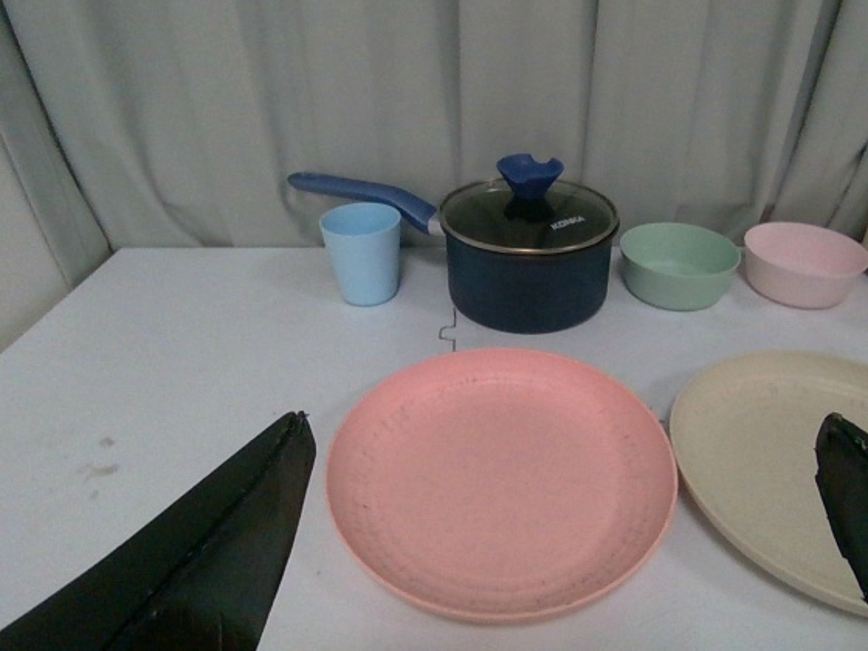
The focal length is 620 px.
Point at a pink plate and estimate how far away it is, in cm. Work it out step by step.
Location: (499, 481)
Edges: (324, 485), (676, 485)
Apparent span = 676 - 324 = 352 px
Physical span ~ 21.9 cm
Distance from the camera = focal length * physical span / apparent span = 620 * 21.9 / 352 = 38.6 cm
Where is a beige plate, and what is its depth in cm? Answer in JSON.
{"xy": [774, 448], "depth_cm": 43.5}
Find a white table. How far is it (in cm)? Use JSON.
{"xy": [186, 358], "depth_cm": 54.1}
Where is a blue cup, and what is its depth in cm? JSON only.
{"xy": [361, 251], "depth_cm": 56.6}
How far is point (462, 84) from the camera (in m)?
0.586
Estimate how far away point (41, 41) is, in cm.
55.6
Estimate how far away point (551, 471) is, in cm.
42.7
